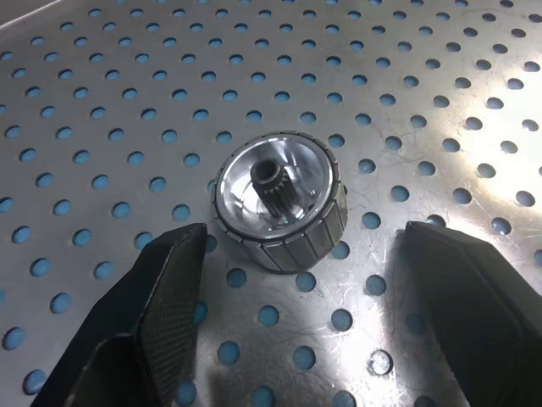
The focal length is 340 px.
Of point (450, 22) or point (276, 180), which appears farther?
point (450, 22)

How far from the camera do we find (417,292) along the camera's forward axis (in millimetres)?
98

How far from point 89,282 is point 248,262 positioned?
51 mm

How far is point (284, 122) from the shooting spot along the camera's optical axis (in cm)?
12.7

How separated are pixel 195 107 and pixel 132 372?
100 mm

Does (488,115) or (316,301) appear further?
(488,115)

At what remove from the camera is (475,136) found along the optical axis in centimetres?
12.2

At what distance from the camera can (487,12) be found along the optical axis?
0.152 m

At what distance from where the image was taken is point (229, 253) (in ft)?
0.344

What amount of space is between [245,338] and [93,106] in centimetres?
11.1

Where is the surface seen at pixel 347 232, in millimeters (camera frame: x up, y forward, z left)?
(-9, 106, -25)

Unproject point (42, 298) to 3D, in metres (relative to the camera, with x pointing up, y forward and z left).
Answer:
(-0.029, 0.102, 0.071)

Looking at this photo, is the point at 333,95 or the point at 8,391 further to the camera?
the point at 333,95

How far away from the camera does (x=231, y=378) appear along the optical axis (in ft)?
0.294

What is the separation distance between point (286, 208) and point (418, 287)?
0.048m

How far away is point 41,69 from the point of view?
147 millimetres

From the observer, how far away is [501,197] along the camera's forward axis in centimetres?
11.1

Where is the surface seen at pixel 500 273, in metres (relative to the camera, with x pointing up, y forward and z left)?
(-0.014, 0.069, -0.048)

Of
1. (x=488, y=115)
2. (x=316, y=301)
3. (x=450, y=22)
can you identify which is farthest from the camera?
(x=450, y=22)

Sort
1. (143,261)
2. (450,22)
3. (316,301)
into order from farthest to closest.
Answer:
(450,22)
(316,301)
(143,261)

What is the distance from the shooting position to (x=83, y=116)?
0.133 meters

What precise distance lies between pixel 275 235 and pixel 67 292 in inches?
2.77

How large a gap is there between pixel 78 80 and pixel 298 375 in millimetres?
146
